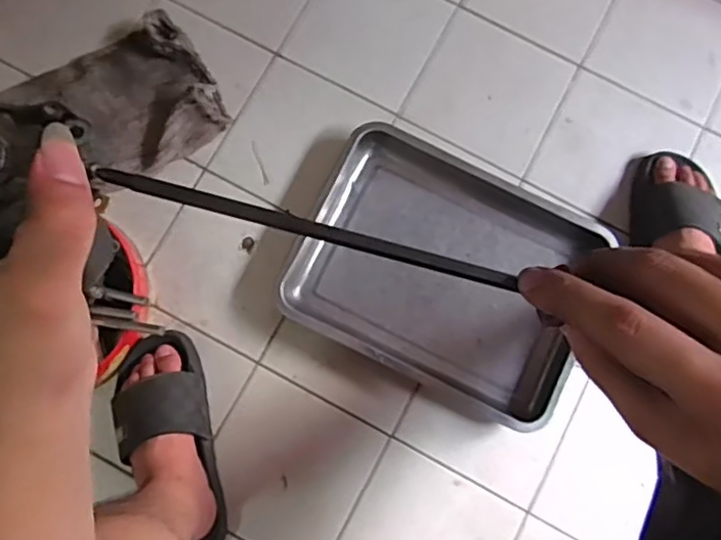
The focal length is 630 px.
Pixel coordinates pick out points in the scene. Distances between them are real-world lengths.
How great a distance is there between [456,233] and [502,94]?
0.21m

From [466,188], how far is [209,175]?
361mm

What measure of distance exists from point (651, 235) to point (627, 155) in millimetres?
133

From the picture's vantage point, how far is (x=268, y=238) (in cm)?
85.9

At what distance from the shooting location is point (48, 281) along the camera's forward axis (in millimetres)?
216

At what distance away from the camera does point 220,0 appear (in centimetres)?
94.2

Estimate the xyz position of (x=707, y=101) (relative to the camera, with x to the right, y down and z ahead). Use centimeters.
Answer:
(50.3, -24.4, 91.8)

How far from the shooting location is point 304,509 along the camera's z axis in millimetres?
803

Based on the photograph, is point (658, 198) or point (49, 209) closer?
point (49, 209)

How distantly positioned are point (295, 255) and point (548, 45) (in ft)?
1.57

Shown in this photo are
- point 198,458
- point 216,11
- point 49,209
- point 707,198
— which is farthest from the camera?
point 216,11

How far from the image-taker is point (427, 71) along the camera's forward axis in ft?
3.00

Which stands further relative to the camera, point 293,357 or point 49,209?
point 293,357

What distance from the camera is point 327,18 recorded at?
0.93 m

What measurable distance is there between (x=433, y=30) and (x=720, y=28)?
42.4 centimetres

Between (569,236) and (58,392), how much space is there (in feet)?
2.42

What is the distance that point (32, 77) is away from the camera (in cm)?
89.2

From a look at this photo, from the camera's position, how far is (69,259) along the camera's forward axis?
0.22 metres

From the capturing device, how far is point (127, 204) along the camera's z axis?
0.84 meters

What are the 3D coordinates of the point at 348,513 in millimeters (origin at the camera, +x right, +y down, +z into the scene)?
(-15, 311, 806)

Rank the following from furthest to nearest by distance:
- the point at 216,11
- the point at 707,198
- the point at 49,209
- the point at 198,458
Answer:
the point at 216,11 > the point at 707,198 > the point at 198,458 > the point at 49,209

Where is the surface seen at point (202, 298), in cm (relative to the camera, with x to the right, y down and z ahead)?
(-20.9, 3.7, 83.8)

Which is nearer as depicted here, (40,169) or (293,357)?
(40,169)
